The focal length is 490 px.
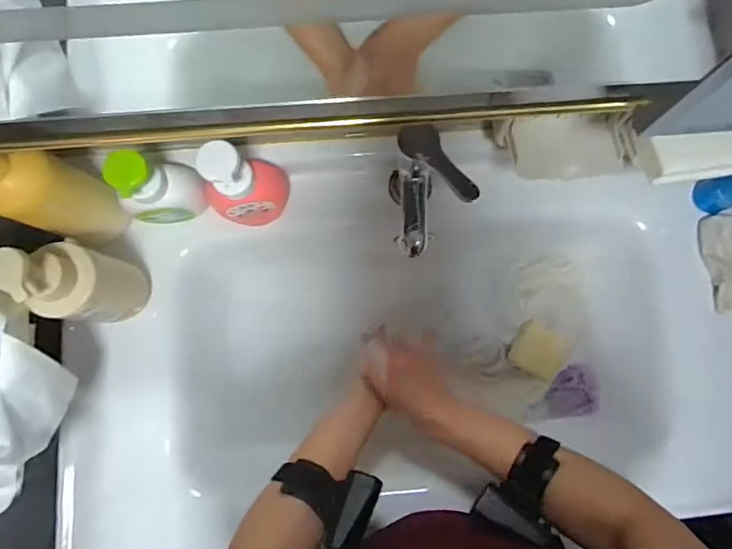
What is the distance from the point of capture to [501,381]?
72.2cm

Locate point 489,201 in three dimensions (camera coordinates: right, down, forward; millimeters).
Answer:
(186, -109, 719)

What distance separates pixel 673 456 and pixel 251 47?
80.7cm

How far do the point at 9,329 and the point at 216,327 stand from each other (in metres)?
0.231

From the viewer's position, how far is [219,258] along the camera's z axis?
671mm

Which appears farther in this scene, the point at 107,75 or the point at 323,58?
the point at 107,75

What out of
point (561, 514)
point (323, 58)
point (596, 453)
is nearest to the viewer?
point (561, 514)

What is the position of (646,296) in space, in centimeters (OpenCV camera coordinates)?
(38.8, 3.0, 65.3)

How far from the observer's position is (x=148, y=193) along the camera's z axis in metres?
0.569

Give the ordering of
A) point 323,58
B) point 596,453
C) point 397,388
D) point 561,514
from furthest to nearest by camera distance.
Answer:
point 596,453 → point 323,58 → point 397,388 → point 561,514

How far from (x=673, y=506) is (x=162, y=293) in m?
0.714

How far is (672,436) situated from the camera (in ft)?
2.059

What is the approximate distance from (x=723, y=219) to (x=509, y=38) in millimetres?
407

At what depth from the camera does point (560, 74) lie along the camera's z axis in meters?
0.737

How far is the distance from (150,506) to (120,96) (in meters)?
0.533

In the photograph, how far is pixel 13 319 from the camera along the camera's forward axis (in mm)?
502

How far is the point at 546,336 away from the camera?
0.717 m

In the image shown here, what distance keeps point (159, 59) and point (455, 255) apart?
503 mm

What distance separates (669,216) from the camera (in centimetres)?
63.5

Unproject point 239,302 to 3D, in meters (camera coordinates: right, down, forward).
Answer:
(-0.171, 0.038, 0.686)

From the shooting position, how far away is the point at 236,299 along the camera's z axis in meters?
0.685

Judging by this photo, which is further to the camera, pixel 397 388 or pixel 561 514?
pixel 397 388
